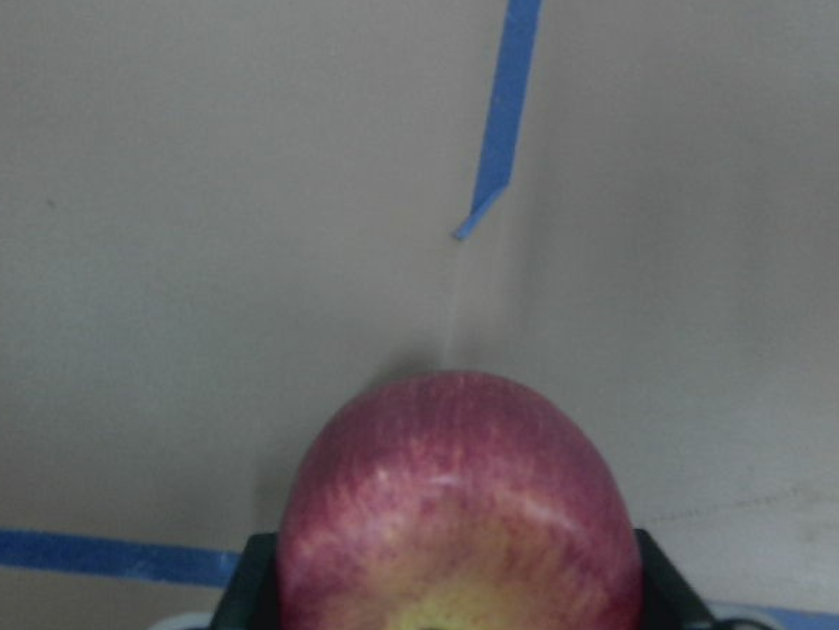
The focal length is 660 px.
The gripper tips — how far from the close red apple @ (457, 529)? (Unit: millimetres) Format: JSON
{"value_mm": 37}
